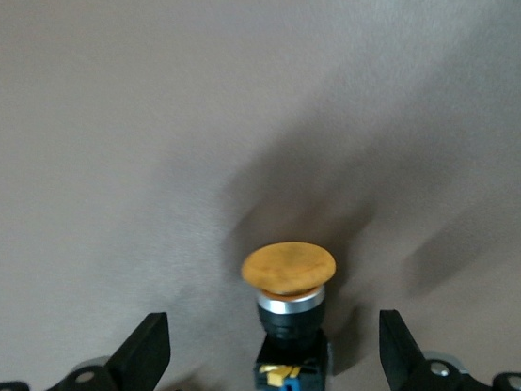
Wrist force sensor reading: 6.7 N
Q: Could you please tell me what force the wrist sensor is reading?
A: 6.7 N
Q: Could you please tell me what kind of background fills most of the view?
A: A plain, pale grey surface
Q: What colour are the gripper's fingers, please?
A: Black
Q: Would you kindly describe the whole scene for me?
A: Two dark gripper fingers reach in from the lower corners, with an object between them that has a rounded orange-yellow top, a silvery band and a dark body. Below it are some yellow and blue parts. Soft shadows fall across the plain, pale background.
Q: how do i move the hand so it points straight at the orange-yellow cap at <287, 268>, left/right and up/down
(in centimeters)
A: 1 cm right and 3 cm up
